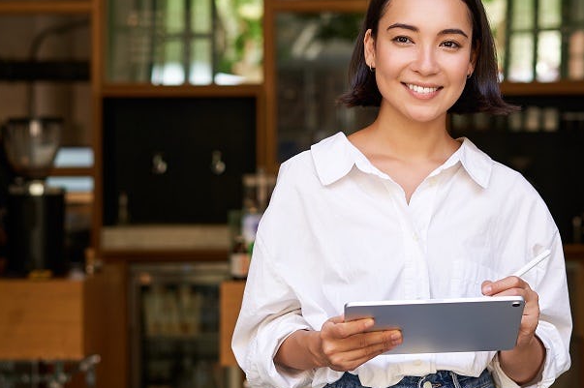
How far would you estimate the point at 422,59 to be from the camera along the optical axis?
188 cm

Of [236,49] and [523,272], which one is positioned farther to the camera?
[236,49]

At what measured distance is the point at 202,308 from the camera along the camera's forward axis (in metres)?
6.12

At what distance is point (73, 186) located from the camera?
237 inches

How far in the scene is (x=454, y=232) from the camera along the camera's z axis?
188 cm

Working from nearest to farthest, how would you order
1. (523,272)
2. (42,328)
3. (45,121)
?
(523,272)
(42,328)
(45,121)

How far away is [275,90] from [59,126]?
3.40 ft

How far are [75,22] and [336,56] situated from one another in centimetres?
127

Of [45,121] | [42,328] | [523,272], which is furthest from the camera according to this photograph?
[45,121]

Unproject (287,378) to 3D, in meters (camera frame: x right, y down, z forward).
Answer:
(-0.01, 0.28, 1.90)

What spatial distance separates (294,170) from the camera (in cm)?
191

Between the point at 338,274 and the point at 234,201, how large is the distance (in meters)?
4.17

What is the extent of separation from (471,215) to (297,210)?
0.86 feet

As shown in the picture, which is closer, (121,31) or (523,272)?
(523,272)

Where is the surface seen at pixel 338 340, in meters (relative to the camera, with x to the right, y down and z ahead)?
(0.06, 0.20, 1.71)

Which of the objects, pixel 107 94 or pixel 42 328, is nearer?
pixel 42 328

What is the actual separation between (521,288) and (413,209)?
23 cm

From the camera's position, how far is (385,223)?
6.15ft

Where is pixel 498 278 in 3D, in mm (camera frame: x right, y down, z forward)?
(312, 127, 1897)

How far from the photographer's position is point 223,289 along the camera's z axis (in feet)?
14.0

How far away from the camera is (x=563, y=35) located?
597 centimetres

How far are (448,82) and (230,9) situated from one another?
4258 mm

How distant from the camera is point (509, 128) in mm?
5966
